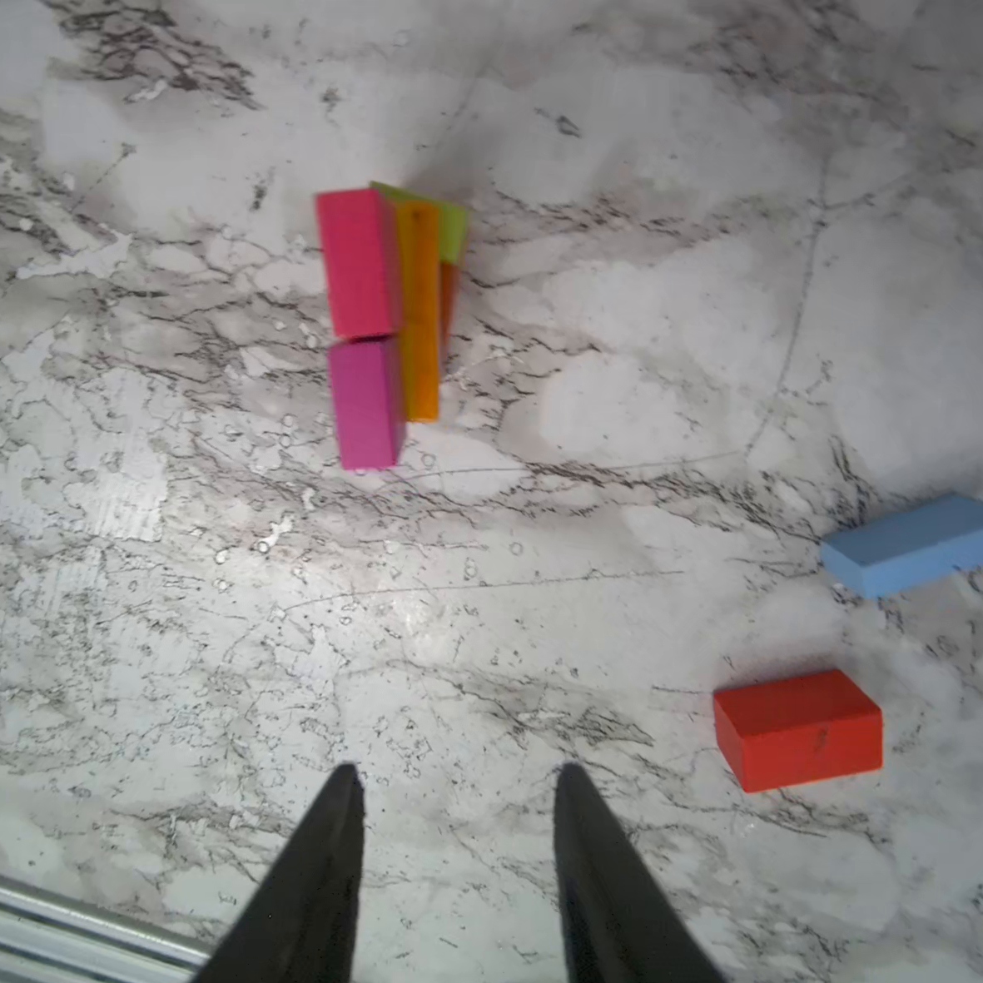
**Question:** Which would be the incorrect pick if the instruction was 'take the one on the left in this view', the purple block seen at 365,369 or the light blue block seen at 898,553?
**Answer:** the light blue block

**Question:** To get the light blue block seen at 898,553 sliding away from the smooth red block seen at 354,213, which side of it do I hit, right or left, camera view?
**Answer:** left

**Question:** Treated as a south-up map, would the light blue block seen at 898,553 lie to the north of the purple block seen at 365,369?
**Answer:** yes

